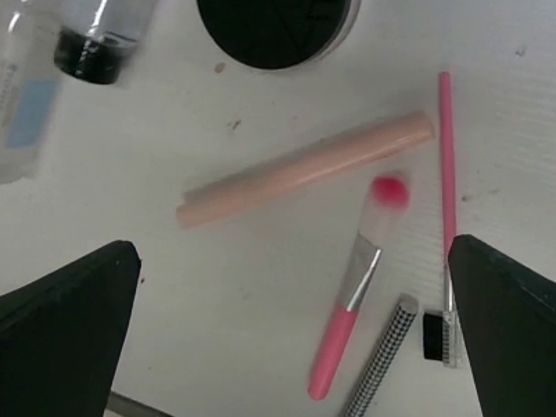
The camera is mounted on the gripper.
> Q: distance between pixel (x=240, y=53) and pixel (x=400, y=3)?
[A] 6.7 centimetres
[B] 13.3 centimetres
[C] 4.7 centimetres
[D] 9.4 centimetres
[A] 6.7 centimetres
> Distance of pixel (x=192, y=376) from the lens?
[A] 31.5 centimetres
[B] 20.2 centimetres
[A] 31.5 centimetres
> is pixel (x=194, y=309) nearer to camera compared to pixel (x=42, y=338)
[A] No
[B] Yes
[A] No
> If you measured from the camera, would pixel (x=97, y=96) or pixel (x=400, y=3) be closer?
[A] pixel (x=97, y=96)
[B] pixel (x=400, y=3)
[B] pixel (x=400, y=3)
